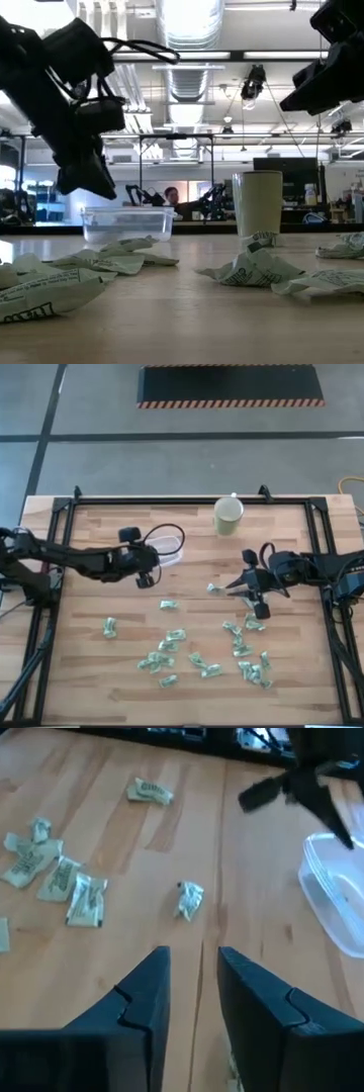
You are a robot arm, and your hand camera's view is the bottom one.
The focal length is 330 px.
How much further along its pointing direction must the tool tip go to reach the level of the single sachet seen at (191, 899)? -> about 211 mm
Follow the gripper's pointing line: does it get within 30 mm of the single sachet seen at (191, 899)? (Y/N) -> N
